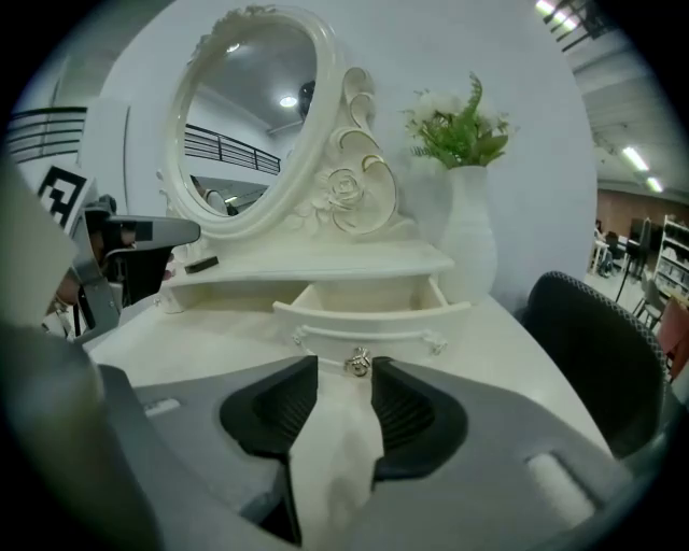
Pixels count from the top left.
[request] Depth of the spot at 243,311 from the viewer?
(a) 56.0 cm (b) 28.5 cm
[reply] (b)
[request] Depth of the spot at 244,166 from the viewer?
(a) 374.3 cm (b) 810.3 cm
[reply] (a)
[request] Depth of the spot at 466,187 from the viewer?
(a) 17.4 cm (b) 8.4 cm
[reply] (a)
[request] Depth of the spot at 483,195 from the viewer?
(a) 4.0 cm (b) 16.6 cm (c) 33.7 cm (d) 8.2 cm
[reply] (b)
